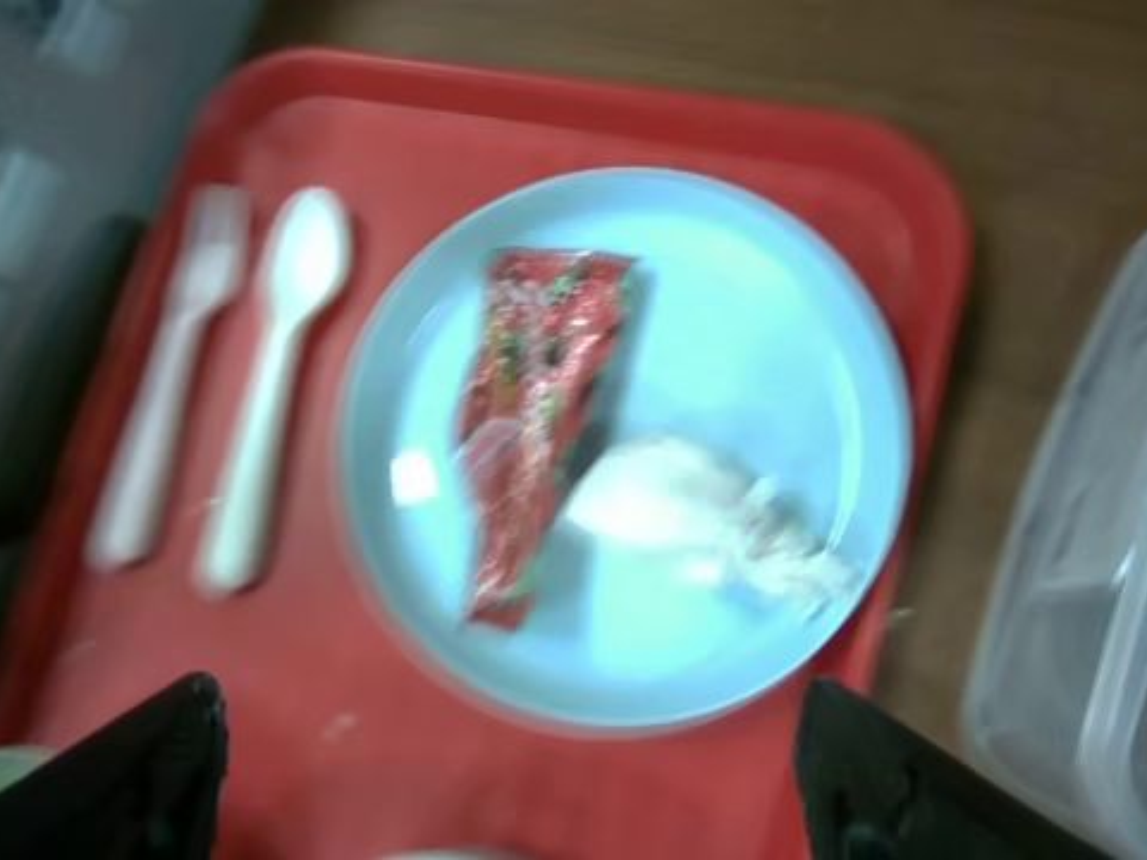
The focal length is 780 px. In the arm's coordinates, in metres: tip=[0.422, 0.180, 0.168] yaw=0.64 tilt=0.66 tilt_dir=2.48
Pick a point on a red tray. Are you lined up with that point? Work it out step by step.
Red tray: pixel (376, 768)
Going straight down, the gripper lands at: (612, 635)
Offset right in the picture ≈ -0.083 m
Offset up in the picture ≈ -0.046 m
Picture right, in the arm's axes = (cos(yaw), sin(yaw)) = (cos(0.64), sin(0.64)) = (0.802, 0.597)
Picture up, in the arm's axes = (-sin(yaw), cos(yaw)) = (-0.597, 0.802)
Move = offset right × picture right + offset up × picture up = -0.083 × (0.802, 0.597) + (-0.046) × (-0.597, 0.802) = (-0.039, -0.086) m
New position = tip + move = (0.422, 0.180) + (-0.039, -0.086) = (0.383, 0.094) m
Length of the move = √((-0.039)² + (-0.086)²) = 0.094 m
Lined up (within 0.02 m)? 0.094 ≥ 0.02, so no
